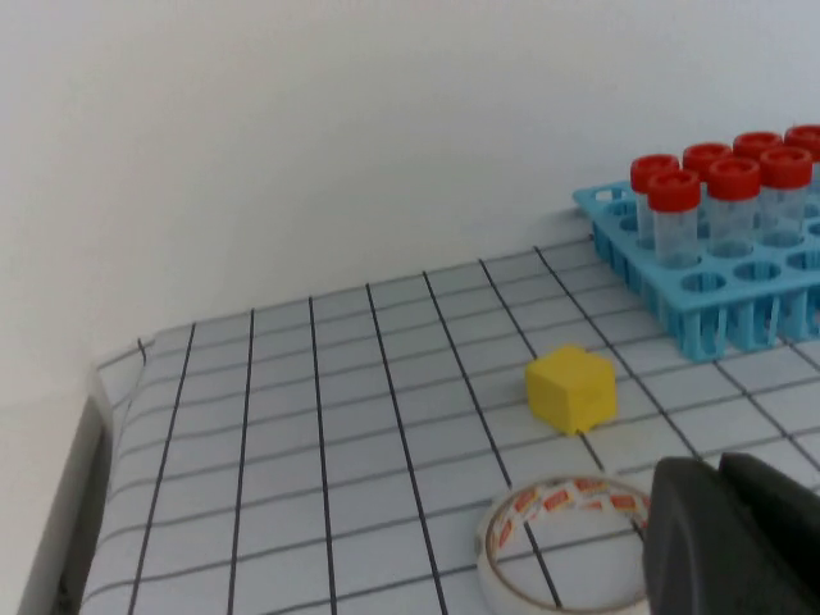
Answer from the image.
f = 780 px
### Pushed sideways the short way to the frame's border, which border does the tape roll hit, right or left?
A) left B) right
B

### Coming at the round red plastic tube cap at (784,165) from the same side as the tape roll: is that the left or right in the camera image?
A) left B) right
A

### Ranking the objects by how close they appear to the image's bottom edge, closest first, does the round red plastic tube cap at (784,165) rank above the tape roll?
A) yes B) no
B

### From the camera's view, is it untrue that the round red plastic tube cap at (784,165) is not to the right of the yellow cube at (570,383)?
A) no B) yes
B

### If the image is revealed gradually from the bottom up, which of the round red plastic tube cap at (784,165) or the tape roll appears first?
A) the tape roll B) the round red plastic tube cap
A

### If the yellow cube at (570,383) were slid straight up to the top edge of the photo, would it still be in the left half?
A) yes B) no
B

